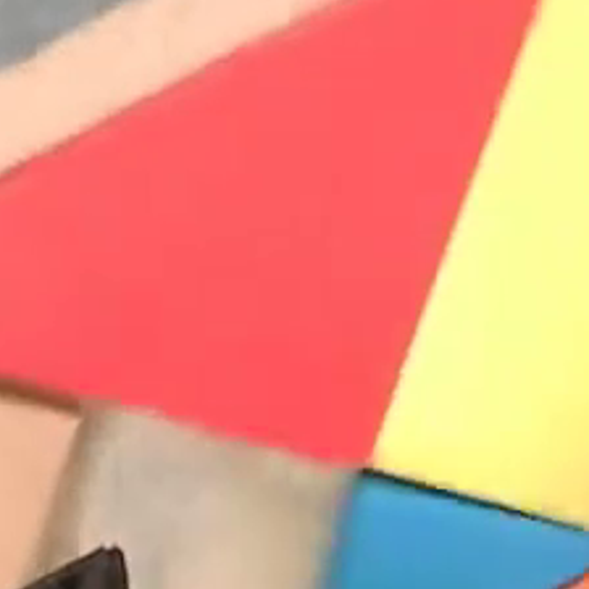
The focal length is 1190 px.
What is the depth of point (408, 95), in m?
0.14
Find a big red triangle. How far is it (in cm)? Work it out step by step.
Pixel: (214, 261)
Opposite edges: (170, 87), (367, 458)
Size in the image = sqrt((367 - 170)**2 + (458 - 87)**2) = 420 px
Real size ~ 5.0 cm
Depth = focal length * real size / size in the image = 1190 * 5.0 / 420 = 14.2 cm
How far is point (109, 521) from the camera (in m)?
0.15
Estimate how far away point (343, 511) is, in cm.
15.2
